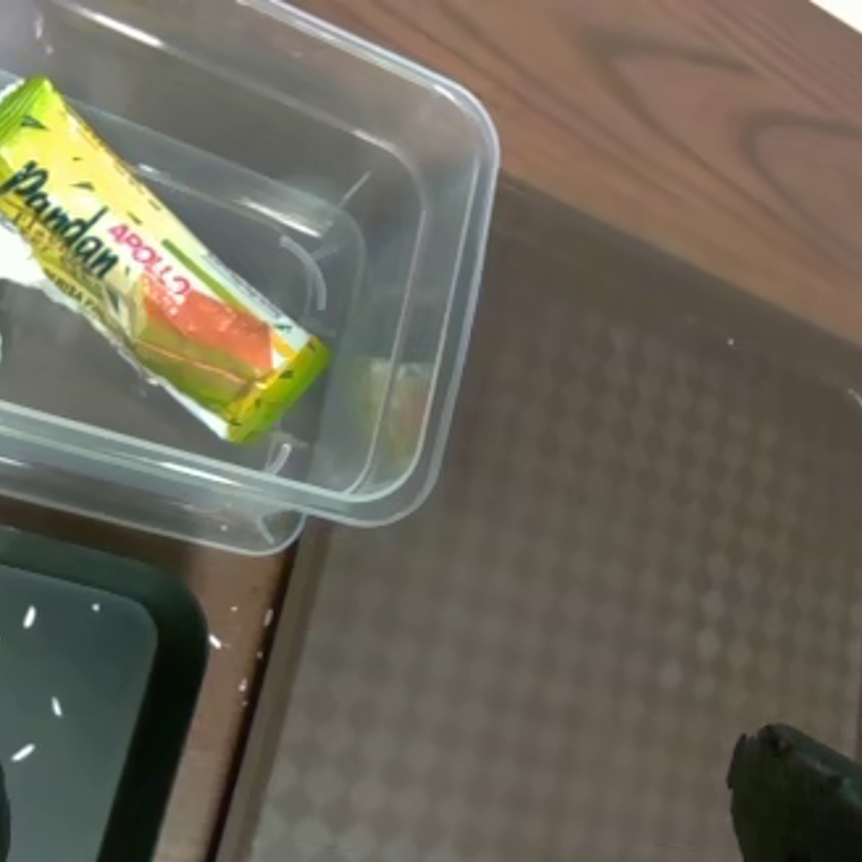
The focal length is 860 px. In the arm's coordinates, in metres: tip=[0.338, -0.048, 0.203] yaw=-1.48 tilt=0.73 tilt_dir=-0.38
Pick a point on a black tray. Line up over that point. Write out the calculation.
Black tray: pixel (85, 710)
Going straight down, the gripper lands at: (124, 677)
Offset right in the picture ≈ -0.012 m
Offset up in the picture ≈ -0.011 m
Picture right, in the arm's axes = (cos(yaw), sin(yaw)) = (cos(-1.48), sin(-1.48)) = (0.091, -0.996)
Picture up, in the arm's axes = (-sin(yaw), cos(yaw)) = (0.996, 0.091)
Move = offset right × picture right + offset up × picture up = -0.012 × (0.091, -0.996) + (-0.011) × (0.996, 0.091) = (-0.012, 0.011) m
Goal = tip + move = (0.338, -0.048) + (-0.012, 0.011) = (0.326, -0.037) m
Length of the move = √((-0.012)² + 0.011²) = 0.016 m
Lined up before the move (within 0.02 m)? 0.016 < 0.02, so yes
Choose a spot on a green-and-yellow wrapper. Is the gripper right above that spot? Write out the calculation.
Green-and-yellow wrapper: pixel (135, 258)
Going straight down, the gripper lands at: (124, 677)
Offset right in the picture ≈ -0.006 m
Offset up in the picture ≈ 0.139 m
Picture right, in the arm's axes = (cos(yaw), sin(yaw)) = (cos(-1.48), sin(-1.48)) = (0.091, -0.996)
Picture up, in the arm's axes = (-sin(yaw), cos(yaw)) = (0.996, 0.091)
Move = offset right × picture right + offset up × picture up = -0.006 × (0.091, -0.996) + 0.139 × (0.996, 0.091) = (0.138, 0.019) m
Goal = tip + move = (0.338, -0.048) + (0.138, 0.019) = (0.476, -0.029) m
Length of the move = √(0.138² + 0.019²) = 0.139 m
Lined up (within 0.02 m)? 0.139 ≥ 0.02, so no
